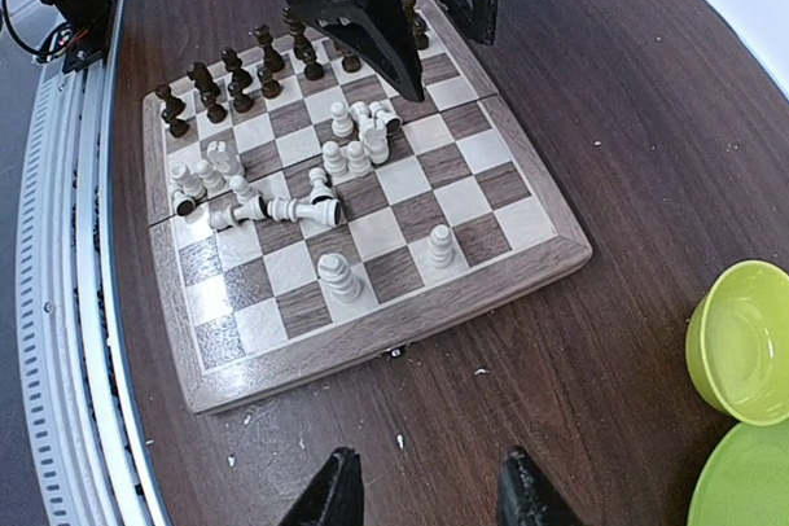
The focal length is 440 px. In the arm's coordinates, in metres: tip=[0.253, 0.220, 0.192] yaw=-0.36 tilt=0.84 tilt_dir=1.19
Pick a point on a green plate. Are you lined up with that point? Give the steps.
Green plate: pixel (765, 482)
Going straight down, the gripper lands at: (424, 437)
Gap right in the picture ~ 0.261 m
Gap up in the picture ~ -0.074 m
Picture right, in the arm's axes = (cos(yaw), sin(yaw)) = (cos(-0.36), sin(-0.36)) = (0.936, -0.352)
Picture up, in the arm's axes = (-sin(yaw), cos(yaw)) = (0.352, 0.936)
Move = gap right * picture right + gap up * picture up = 0.261 * (0.936, -0.352) + (-0.074) * (0.352, 0.936) = (0.218, -0.161) m
New position = tip + move = (0.253, 0.220) + (0.218, -0.161) = (0.471, 0.059) m
Distance to move = sqrt(0.218**2 + (-0.161)**2) = 0.271 m
Lined up (within 0.02 m)? 0.271 >= 0.02, so no
